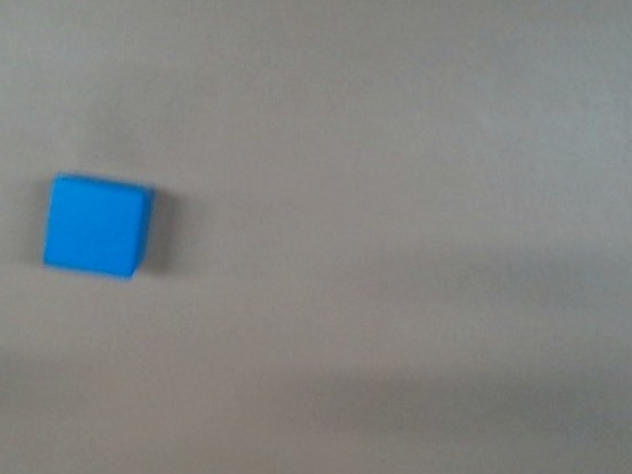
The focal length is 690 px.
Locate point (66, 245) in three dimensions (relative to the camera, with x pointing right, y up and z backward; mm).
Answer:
(-132, -4, -352)

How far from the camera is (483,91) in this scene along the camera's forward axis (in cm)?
42.0

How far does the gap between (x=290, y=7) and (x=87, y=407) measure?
0.270 m

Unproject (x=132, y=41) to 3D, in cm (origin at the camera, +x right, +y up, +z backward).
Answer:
(-10.5, 11.1, -39.1)

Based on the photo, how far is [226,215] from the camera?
411 mm

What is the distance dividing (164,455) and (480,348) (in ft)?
0.695

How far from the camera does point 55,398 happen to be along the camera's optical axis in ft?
1.354

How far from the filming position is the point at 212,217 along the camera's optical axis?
410mm

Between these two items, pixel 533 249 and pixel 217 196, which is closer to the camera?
pixel 217 196

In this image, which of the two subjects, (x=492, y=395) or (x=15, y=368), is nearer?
(x=15, y=368)

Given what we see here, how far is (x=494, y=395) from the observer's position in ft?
1.466

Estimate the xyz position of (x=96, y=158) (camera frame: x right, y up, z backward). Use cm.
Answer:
(-12.9, 4.6, -39.7)

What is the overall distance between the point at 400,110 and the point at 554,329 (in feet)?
0.552

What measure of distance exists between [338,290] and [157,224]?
0.117 m

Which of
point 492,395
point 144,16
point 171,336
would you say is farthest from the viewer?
point 492,395

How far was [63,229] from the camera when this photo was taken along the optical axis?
0.351 metres

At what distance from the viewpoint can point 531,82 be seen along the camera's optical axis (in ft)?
1.388

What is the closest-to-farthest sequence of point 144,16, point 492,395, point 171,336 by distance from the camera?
point 144,16 < point 171,336 < point 492,395

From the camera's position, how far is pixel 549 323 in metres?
0.444

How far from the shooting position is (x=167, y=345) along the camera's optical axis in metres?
0.417

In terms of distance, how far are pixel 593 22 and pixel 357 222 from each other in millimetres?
177

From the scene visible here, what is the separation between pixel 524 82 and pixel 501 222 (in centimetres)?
8.3
